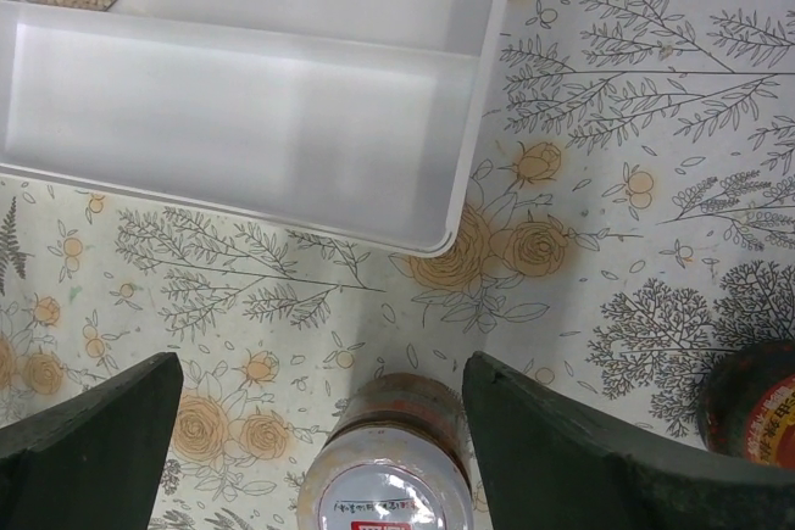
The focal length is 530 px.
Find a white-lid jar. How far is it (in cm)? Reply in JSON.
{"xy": [393, 506], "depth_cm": 17.7}
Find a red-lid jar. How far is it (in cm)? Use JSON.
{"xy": [777, 409], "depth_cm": 18.5}
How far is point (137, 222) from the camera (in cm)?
29.6
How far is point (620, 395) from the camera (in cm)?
24.5
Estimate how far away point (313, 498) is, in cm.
18.5
